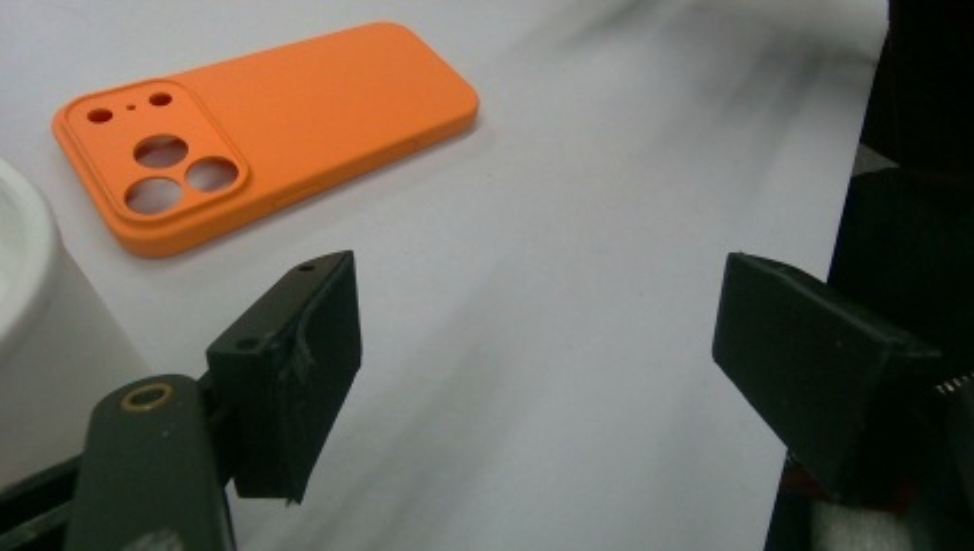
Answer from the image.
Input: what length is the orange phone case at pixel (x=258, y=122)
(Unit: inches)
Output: approximately 6.0 inches
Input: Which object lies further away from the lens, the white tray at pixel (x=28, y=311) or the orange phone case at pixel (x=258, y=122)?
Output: the orange phone case
